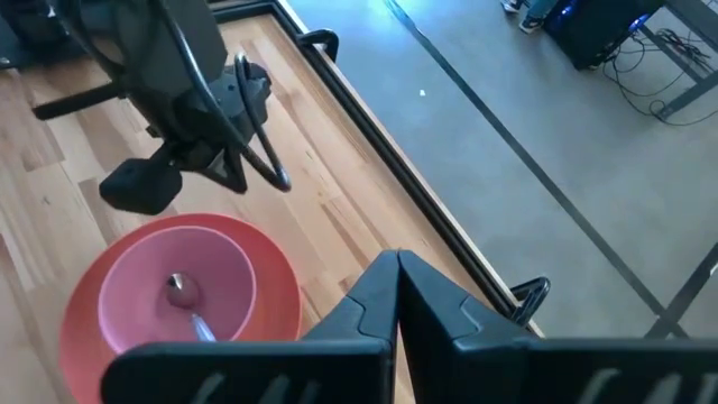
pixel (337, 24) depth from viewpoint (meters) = 2.18
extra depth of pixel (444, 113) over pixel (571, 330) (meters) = 0.42
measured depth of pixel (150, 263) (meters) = 0.41
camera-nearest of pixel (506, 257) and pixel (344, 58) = pixel (506, 257)
